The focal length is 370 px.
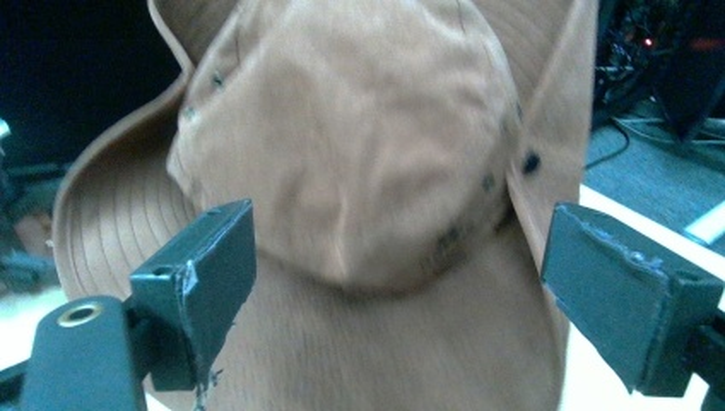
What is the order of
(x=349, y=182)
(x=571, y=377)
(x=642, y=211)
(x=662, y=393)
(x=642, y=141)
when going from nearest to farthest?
1. (x=662, y=393)
2. (x=349, y=182)
3. (x=571, y=377)
4. (x=642, y=211)
5. (x=642, y=141)

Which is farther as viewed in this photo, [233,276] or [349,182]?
[349,182]

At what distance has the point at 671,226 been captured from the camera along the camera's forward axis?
120.3 centimetres

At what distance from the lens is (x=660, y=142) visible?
1.56 meters

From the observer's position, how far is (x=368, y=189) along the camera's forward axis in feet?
0.52

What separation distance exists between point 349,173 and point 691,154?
6.120 feet

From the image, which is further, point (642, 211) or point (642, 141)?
point (642, 141)

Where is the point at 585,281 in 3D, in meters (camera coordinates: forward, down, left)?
(0.079, 0.016, -0.048)

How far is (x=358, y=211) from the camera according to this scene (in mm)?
161

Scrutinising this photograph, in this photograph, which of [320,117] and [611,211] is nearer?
[320,117]

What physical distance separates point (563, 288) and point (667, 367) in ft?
0.08

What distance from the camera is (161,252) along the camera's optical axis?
0.07m

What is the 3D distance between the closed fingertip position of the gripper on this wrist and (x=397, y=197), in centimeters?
4.8

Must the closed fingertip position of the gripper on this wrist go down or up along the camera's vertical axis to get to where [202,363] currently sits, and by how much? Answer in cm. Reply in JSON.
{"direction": "down", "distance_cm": 2.4}

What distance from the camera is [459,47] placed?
6.43 inches

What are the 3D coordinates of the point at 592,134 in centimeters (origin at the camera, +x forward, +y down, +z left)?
(164.4, -31.4, -102.6)

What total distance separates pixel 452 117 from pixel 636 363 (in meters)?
0.11

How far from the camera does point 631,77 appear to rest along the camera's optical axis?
1.61 m

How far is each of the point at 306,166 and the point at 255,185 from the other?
0.086ft

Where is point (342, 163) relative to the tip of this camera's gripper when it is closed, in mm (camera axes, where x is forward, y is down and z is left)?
(50, -25, 17)

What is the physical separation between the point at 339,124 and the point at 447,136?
4.7 centimetres

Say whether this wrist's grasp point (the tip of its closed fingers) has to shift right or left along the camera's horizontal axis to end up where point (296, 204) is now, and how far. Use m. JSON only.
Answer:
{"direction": "left", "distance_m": 0.039}

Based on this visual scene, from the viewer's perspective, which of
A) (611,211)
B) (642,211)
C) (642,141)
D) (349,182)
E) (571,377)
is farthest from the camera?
(642,141)

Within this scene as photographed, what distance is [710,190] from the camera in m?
1.30

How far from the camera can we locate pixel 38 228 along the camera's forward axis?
0.32 m

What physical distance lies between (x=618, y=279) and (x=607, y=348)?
15 mm

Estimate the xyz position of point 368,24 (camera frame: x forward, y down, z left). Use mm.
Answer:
(160, -78, -3)
